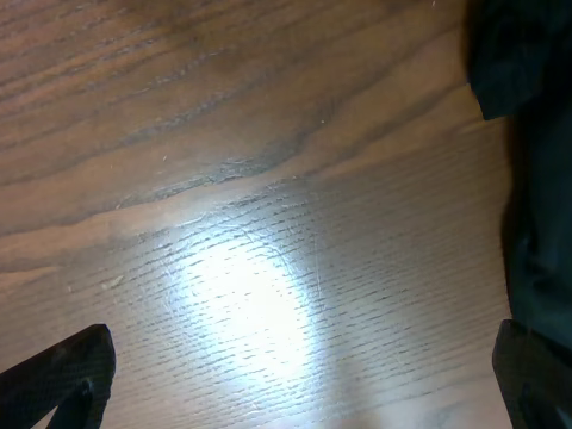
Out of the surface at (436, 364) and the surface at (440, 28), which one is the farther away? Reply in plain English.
The farther one is the surface at (436, 364).

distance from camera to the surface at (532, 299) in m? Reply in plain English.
The depth is 0.209 m.

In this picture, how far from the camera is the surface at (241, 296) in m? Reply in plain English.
0.215 m, roughly.

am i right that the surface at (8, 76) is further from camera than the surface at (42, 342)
Nope

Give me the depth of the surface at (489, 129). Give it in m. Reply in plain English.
Depth: 0.186 m.

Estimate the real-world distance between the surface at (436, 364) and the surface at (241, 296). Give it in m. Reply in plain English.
It comes to 0.131 m.

